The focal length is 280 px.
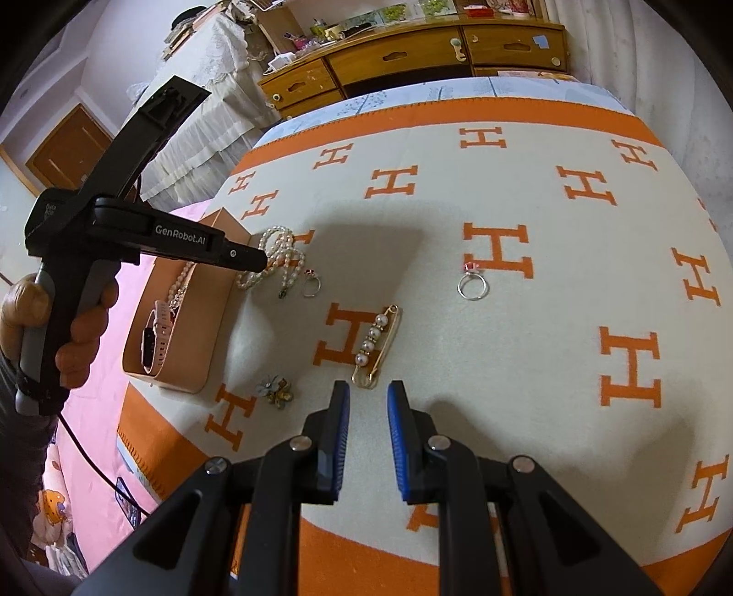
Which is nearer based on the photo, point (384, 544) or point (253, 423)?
point (384, 544)

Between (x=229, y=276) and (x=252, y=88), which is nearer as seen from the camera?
(x=229, y=276)

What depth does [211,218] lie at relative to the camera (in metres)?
0.252

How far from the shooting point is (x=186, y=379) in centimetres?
19.4

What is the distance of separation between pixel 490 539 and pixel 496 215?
191 mm

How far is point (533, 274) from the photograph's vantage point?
0.148 meters

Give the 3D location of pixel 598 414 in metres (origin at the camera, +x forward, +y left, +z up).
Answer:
(0.101, -0.118, -0.050)

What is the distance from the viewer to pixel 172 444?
7.76 inches

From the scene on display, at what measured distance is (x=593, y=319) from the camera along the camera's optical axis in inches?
4.80

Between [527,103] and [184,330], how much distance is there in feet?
1.465

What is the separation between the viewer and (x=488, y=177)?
195 mm

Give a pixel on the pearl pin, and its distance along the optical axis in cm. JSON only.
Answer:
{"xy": [377, 346], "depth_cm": 16.6}

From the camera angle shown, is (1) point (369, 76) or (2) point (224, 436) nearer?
(2) point (224, 436)

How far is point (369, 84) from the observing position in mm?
792

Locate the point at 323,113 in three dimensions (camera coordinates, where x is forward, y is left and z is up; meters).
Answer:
(0.405, 0.079, 0.365)

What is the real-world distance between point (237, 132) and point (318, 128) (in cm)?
97.5

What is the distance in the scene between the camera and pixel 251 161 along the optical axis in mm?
409

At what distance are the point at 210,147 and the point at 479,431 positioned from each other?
1.592 meters
